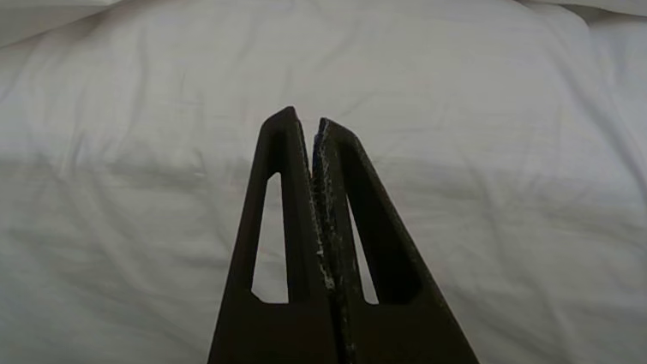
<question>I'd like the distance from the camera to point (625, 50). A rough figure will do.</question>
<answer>Maybe 324 mm.</answer>
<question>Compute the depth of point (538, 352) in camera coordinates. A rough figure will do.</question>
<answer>It's about 322 mm away.</answer>
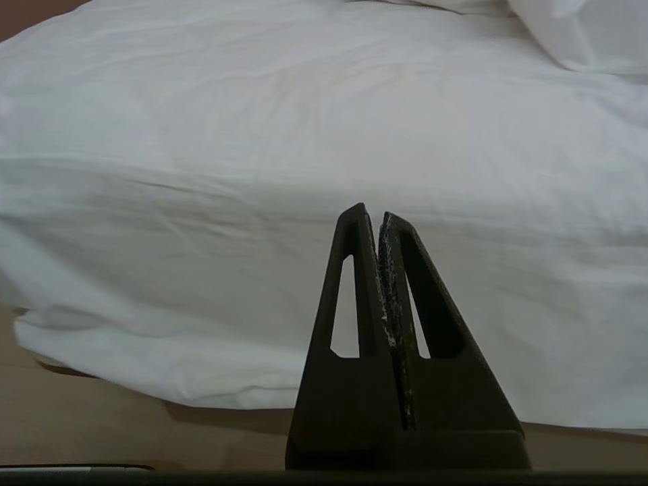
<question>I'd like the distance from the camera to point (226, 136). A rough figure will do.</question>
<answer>Maybe 365 mm.</answer>
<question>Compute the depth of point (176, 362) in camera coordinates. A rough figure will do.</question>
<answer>It's about 480 mm away.</answer>
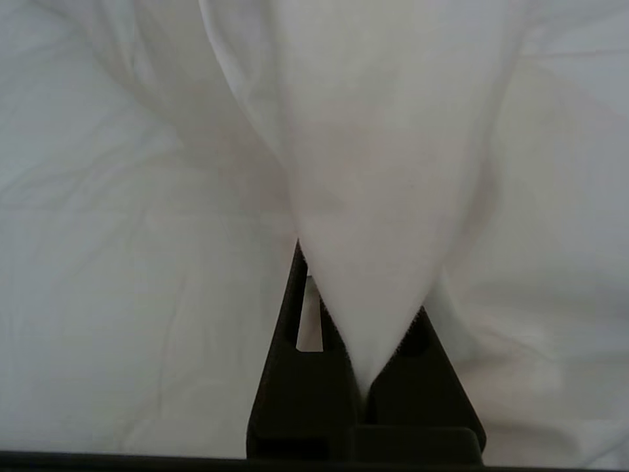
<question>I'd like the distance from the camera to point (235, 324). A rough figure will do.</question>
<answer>Maybe 237 mm.</answer>
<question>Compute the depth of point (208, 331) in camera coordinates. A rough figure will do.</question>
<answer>It's about 237 mm away.</answer>
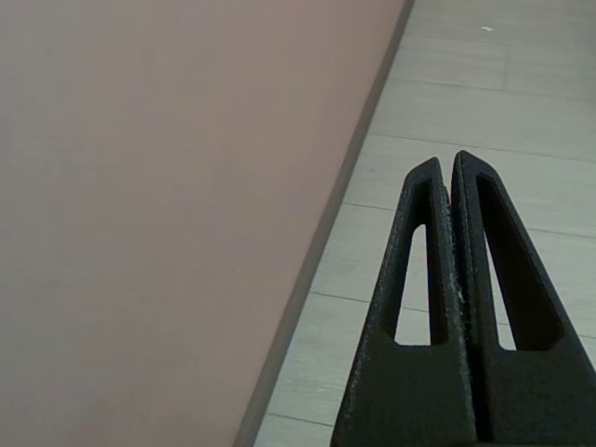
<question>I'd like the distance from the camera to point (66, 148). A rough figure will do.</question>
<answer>Maybe 361 mm.</answer>
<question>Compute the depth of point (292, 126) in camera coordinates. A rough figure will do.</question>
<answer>It's about 732 mm away.</answer>
